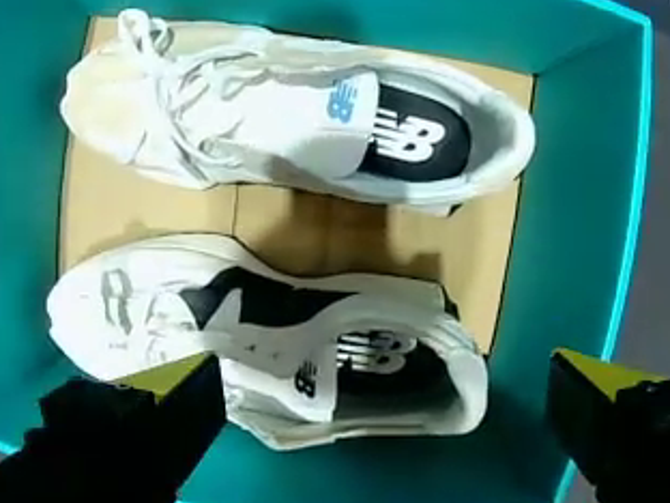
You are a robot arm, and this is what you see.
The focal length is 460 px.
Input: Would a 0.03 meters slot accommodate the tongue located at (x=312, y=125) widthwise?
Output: no
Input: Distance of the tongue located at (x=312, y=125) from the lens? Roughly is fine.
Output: 0.25 meters
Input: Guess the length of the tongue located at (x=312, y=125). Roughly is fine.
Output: 0.07 meters
